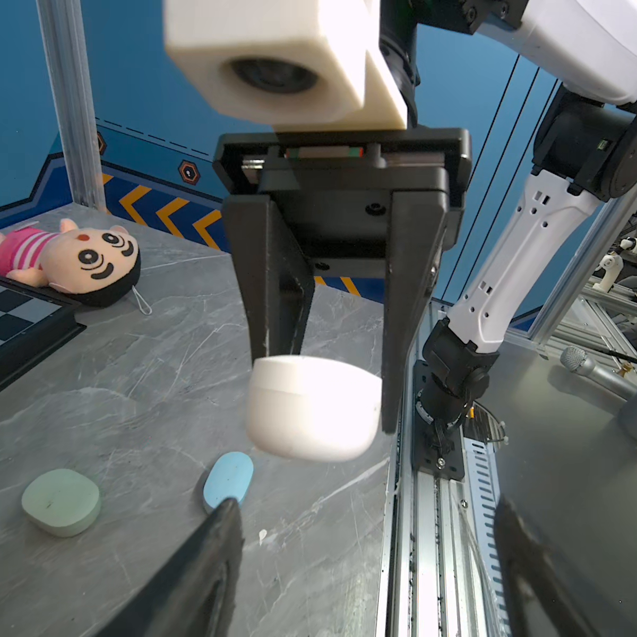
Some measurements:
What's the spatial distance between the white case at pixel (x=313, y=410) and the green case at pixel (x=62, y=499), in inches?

13.8 inches

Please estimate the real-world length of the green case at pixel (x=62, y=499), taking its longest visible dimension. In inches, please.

2.5 inches

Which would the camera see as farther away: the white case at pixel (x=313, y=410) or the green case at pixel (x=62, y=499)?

the green case

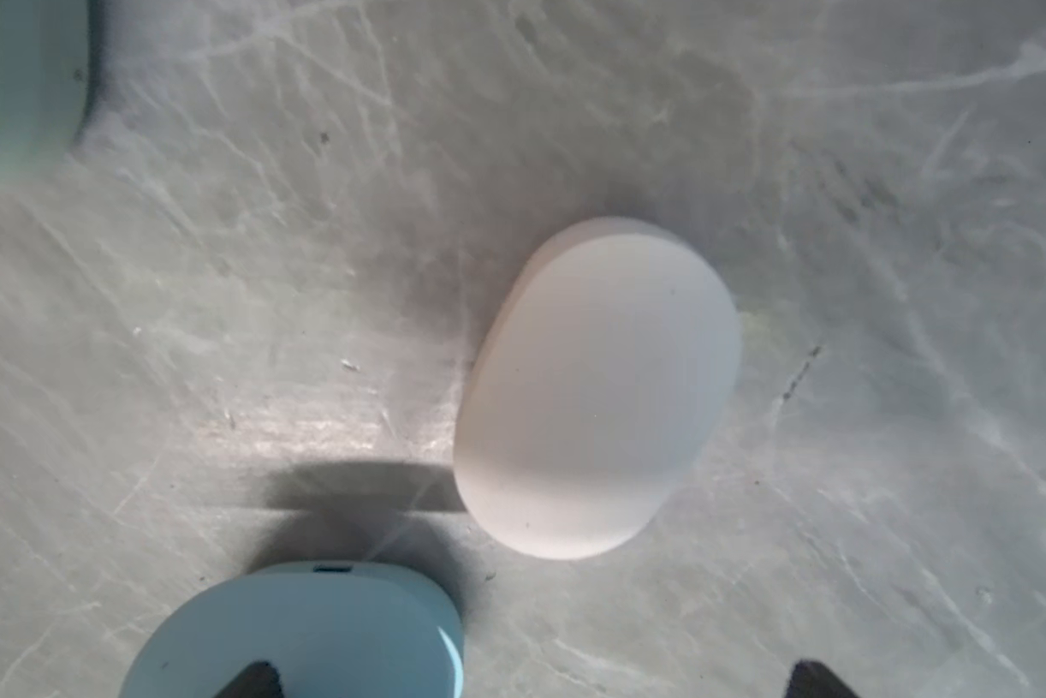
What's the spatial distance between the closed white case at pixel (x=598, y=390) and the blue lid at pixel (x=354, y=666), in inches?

2.8 inches

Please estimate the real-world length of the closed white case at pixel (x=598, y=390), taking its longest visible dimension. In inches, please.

2.3 inches

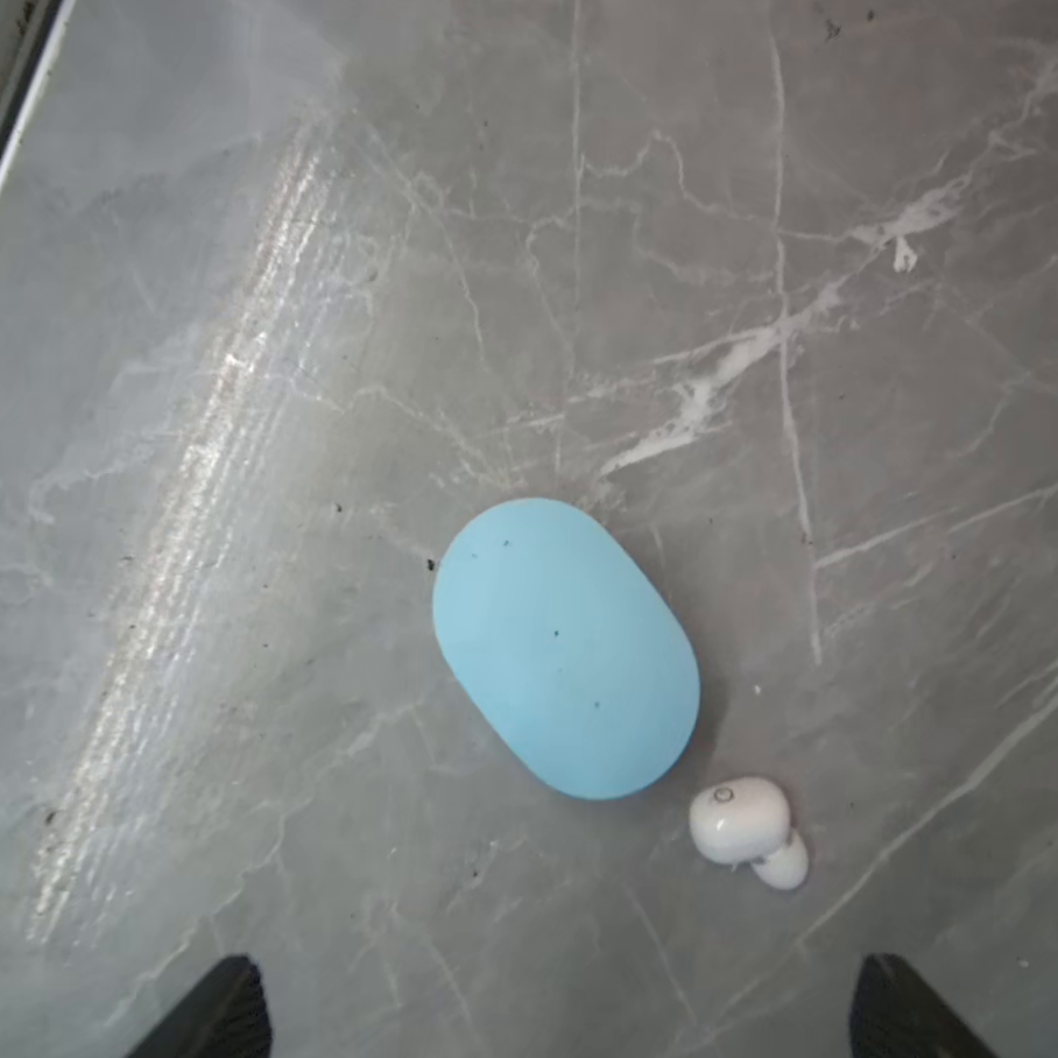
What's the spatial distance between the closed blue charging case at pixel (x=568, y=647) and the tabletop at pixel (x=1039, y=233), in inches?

5.8 inches

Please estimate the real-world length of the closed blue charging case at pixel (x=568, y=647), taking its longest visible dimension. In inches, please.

2.3 inches

